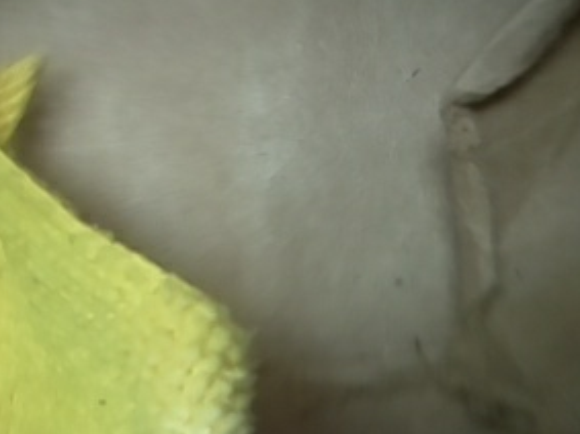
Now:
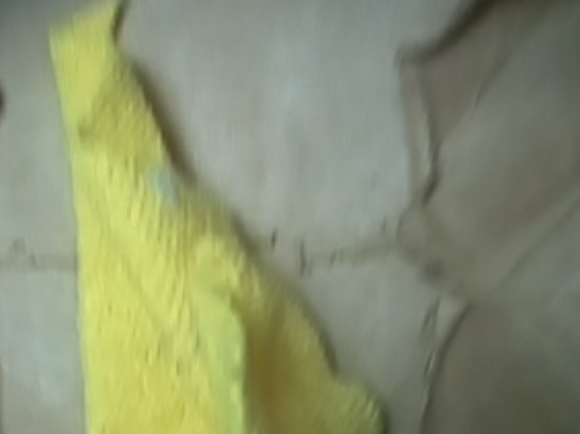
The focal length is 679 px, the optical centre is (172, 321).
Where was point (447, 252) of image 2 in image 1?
[514, 384]
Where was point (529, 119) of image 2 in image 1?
out of view
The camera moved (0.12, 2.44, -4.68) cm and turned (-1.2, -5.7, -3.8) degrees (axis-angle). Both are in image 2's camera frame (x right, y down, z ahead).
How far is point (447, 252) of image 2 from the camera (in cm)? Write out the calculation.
Match in image 1: (514, 384)
Lens distortion: too large to triangulate
Depth by eye ≈ 13.6 cm
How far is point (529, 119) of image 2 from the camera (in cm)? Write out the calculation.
Match in image 1: out of view, so can't triangulate
Depth by eye ≈ 12.9 cm
